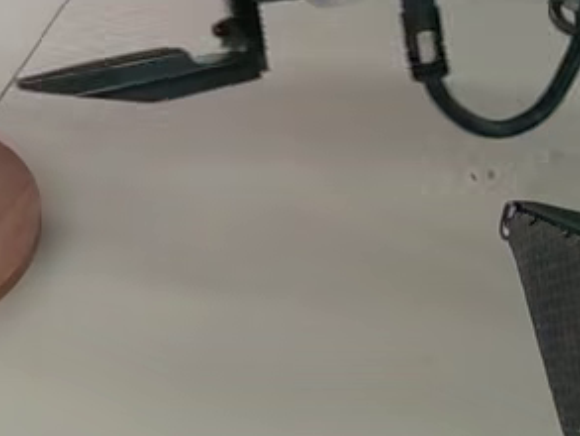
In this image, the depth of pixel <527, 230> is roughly eleven centimetres.
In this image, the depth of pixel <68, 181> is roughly forty-three centimetres.
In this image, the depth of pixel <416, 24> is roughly twenty-three centimetres.
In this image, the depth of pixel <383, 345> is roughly forty centimetres.
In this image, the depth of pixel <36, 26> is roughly fifty-one centimetres.
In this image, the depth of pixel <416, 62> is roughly twenty-three centimetres.
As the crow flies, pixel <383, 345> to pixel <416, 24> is twenty-one centimetres.
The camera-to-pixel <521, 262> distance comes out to eleven centimetres.
